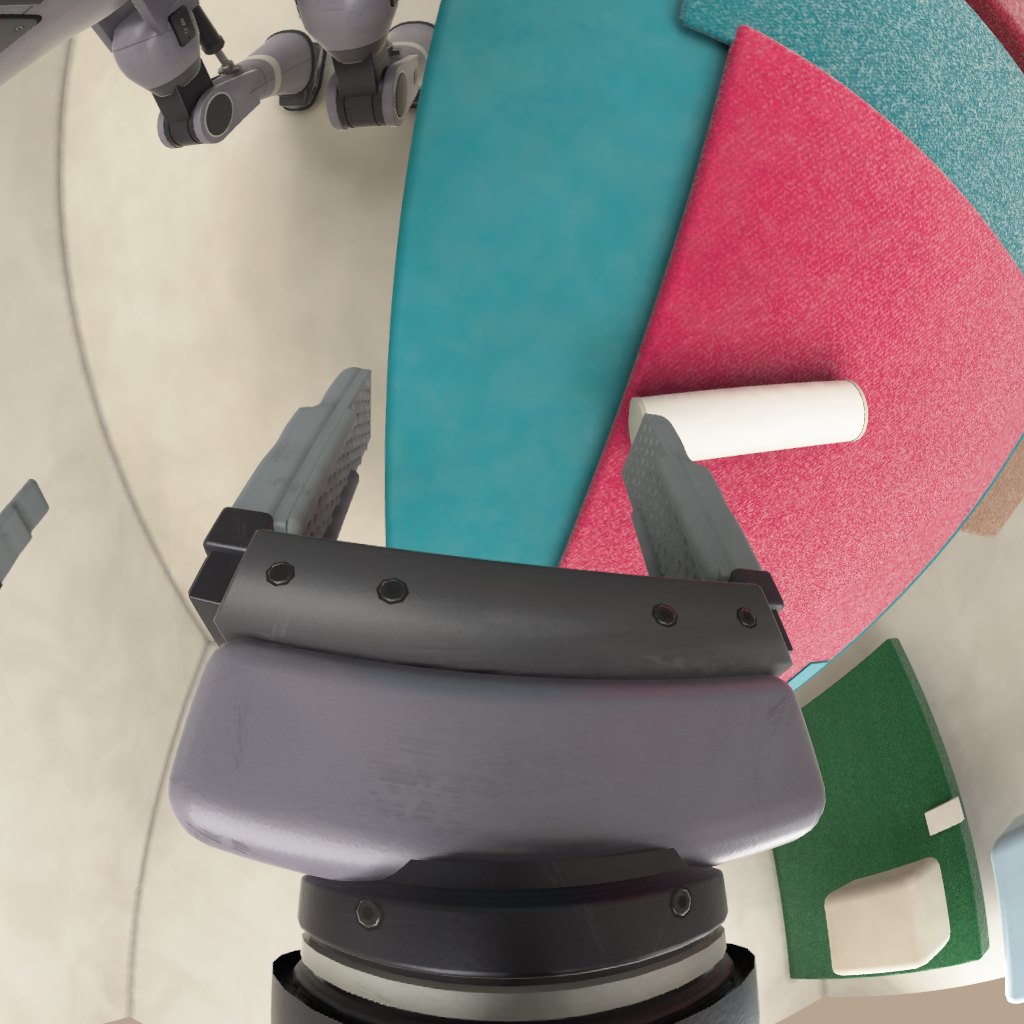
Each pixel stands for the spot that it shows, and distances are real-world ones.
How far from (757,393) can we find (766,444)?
52 millimetres

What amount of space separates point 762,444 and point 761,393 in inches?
2.01

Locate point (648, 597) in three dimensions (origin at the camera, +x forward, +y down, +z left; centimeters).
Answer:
(7.0, 1.4, -2.3)

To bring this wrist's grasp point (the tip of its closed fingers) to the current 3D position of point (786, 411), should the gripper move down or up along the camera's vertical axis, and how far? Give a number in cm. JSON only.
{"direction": "up", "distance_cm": 6.7}

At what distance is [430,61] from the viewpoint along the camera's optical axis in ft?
0.724

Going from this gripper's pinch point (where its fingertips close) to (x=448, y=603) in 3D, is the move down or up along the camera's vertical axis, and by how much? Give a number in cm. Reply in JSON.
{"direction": "down", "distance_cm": 4.5}

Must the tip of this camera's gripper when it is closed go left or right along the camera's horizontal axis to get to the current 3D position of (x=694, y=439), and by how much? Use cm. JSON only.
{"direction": "right", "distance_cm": 17.2}

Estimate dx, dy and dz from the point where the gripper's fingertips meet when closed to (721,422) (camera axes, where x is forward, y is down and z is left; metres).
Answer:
(0.221, -0.052, -0.199)

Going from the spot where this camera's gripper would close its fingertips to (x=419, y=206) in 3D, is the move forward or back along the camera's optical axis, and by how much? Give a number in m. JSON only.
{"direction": "forward", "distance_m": 0.163}

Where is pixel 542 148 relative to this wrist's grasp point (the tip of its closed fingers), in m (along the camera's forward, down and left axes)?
(0.130, -0.278, -0.028)

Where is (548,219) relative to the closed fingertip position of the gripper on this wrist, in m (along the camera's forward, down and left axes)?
(0.176, -0.228, -0.035)

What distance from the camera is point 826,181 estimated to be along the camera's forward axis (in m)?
0.252

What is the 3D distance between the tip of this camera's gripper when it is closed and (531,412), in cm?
32.3

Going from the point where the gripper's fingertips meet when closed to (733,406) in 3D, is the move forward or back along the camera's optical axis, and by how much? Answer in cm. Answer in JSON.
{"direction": "forward", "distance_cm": 22.1}

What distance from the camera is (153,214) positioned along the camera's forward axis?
0.735 meters

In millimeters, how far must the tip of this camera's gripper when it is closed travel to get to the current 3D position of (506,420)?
326

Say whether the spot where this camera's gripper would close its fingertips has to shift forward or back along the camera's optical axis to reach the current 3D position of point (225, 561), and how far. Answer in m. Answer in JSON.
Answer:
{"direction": "back", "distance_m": 0.081}

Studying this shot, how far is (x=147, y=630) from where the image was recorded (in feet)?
5.192

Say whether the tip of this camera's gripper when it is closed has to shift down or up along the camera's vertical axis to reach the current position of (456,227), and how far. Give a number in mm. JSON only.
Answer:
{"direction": "up", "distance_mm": 222}

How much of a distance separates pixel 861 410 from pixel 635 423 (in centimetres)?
26.1
